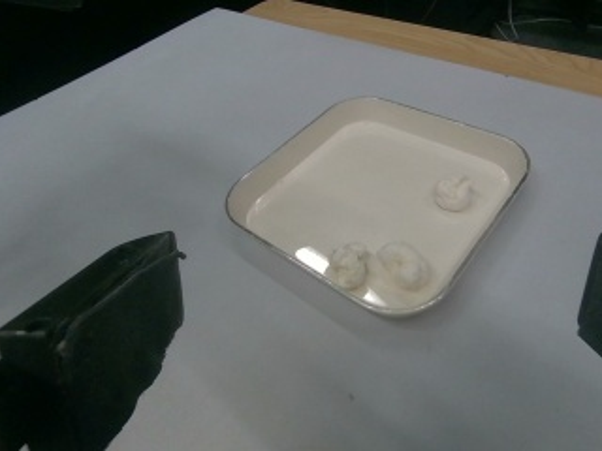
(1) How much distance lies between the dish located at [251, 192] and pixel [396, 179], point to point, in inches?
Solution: 3.8 inches
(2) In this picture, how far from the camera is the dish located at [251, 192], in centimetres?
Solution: 27.6 centimetres
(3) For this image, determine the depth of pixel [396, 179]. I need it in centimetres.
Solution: 26.8 centimetres
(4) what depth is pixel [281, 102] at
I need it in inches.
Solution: 14.3 inches
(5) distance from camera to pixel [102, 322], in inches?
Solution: 2.5 inches
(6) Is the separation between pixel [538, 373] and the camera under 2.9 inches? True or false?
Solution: false
